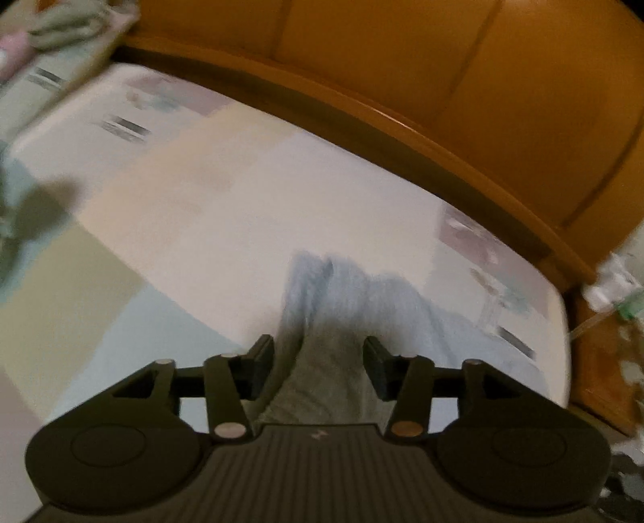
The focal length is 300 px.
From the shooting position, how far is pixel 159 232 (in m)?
0.259

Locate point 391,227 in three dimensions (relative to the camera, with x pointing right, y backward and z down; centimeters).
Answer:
(8.4, -33.8, -5.1)

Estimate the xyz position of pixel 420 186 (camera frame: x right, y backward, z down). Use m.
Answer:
(0.146, -0.401, -0.122)

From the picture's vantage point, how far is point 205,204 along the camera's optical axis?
0.945 feet

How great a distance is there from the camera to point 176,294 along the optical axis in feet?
0.771

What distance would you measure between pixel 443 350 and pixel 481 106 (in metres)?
0.299

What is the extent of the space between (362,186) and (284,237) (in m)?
0.133

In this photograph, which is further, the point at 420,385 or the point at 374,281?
the point at 374,281

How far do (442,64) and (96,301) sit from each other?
45.4cm

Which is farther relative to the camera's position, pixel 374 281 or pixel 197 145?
pixel 197 145

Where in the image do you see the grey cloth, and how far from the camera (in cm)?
(335,321), 23.7 cm

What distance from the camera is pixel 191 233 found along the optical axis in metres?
0.268

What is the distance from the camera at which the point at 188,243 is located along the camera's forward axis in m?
0.262

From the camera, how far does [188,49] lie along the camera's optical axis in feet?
1.230

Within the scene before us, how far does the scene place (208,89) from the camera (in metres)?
0.402

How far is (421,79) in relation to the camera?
1.014 feet

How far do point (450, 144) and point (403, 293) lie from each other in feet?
0.748

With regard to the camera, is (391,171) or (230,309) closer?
(230,309)
